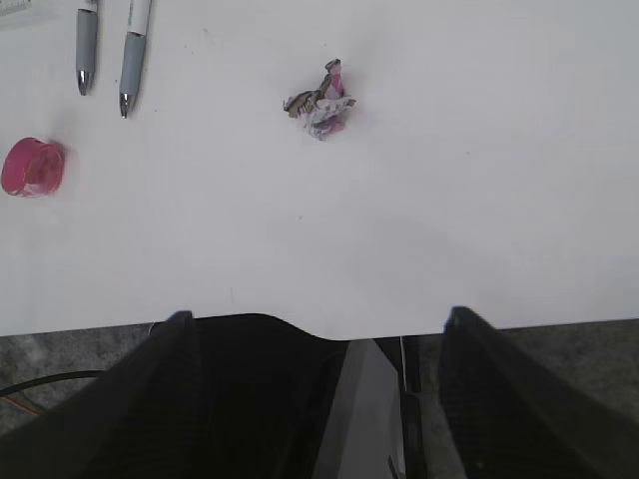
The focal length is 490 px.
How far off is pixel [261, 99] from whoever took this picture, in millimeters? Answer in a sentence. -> Relative to the camera, pixel [261, 99] sits at a depth of 326 mm.
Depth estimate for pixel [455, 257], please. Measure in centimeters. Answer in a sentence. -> Pixel [455, 257] sits 31.6 cm from the camera.
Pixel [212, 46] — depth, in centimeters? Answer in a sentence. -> Pixel [212, 46] appears at a camera distance of 32.8 cm.
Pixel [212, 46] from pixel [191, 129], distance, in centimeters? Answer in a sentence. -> The estimated distance from pixel [191, 129] to pixel [212, 46] is 5.7 cm.
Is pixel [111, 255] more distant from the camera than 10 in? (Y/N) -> Y
